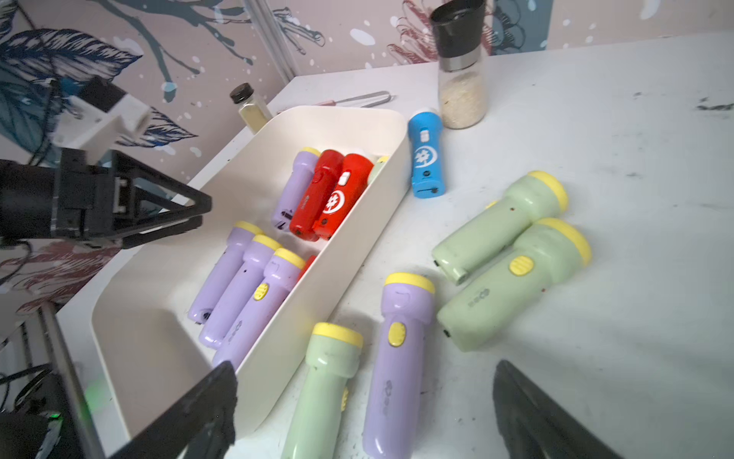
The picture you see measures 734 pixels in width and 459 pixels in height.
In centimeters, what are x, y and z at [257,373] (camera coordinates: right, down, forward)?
(-8.4, 10.7, 20.1)

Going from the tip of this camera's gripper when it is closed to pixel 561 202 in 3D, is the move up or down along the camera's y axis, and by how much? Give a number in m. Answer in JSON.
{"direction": "up", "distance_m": 0.070}

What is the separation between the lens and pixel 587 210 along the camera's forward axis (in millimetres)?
244

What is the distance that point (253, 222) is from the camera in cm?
40.1

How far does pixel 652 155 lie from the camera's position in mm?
252

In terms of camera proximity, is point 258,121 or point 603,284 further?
point 258,121

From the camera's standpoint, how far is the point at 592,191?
0.827 ft

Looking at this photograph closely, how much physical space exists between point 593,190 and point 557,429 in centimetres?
27.0

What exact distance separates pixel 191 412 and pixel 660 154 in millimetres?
397

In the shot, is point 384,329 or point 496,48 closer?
point 384,329

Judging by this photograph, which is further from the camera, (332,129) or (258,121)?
(258,121)

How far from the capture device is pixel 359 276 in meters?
0.286

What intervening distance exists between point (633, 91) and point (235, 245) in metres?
0.508

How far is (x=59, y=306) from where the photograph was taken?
489 millimetres

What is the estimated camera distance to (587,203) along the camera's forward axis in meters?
0.248

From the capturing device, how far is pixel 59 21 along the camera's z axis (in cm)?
42.9

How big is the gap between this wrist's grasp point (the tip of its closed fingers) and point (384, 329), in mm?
116

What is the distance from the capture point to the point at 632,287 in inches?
7.83

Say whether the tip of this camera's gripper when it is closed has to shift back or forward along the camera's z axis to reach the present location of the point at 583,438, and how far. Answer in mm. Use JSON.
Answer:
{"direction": "back", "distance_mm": 33}

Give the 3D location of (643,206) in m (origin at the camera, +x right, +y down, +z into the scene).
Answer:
(0.248, -0.017, 0.229)

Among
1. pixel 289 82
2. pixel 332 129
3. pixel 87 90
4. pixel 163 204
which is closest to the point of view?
pixel 87 90

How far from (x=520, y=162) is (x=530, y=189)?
0.301 ft

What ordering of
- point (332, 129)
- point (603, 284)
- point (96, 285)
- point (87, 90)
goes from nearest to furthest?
point (603, 284), point (87, 90), point (332, 129), point (96, 285)

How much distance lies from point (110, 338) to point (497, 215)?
0.398 m

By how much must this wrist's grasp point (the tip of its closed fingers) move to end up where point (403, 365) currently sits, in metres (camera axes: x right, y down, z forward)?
(0.027, 0.043, 0.091)

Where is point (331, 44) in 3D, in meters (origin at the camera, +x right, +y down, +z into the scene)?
(-0.083, -0.424, 0.642)

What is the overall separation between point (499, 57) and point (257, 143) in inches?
16.77
